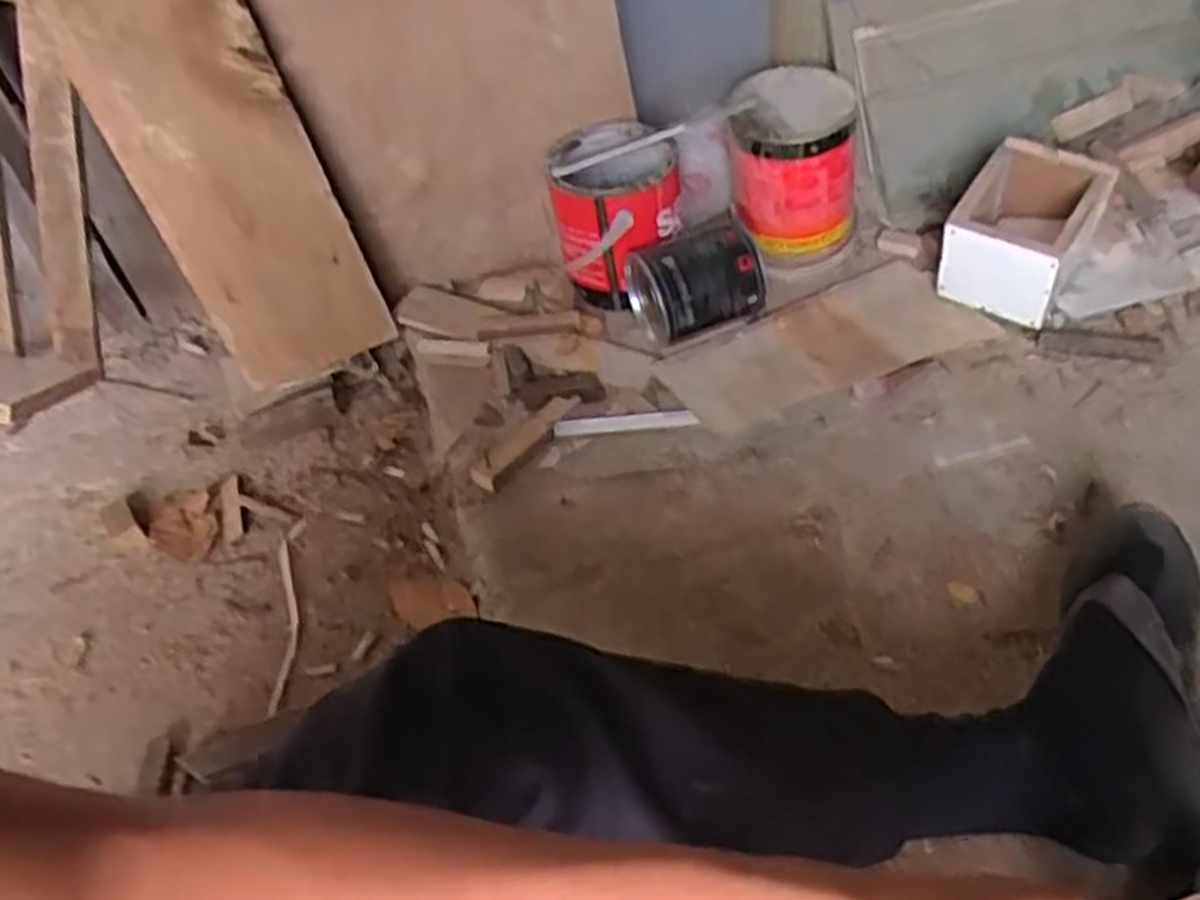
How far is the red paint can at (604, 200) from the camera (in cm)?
114.8
